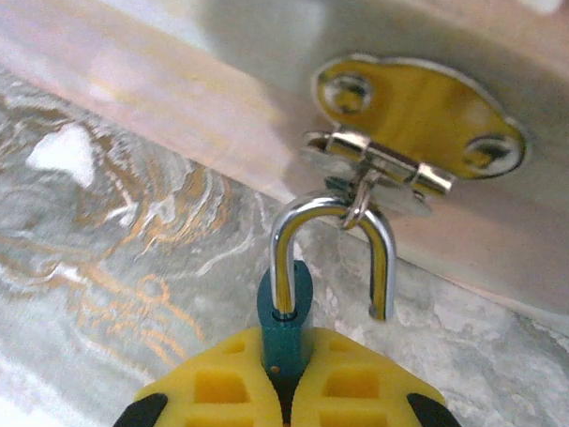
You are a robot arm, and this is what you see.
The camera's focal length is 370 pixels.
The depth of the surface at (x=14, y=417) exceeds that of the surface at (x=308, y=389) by 3.1 centimeters.
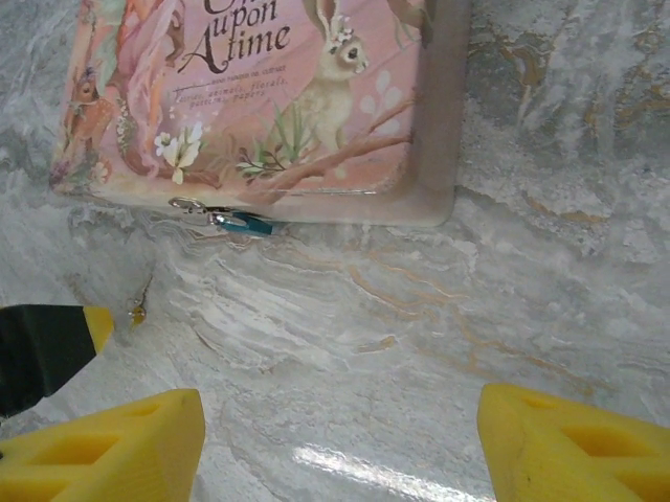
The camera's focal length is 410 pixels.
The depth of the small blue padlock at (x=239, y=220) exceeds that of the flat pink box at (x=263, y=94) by 5.1 centimeters.
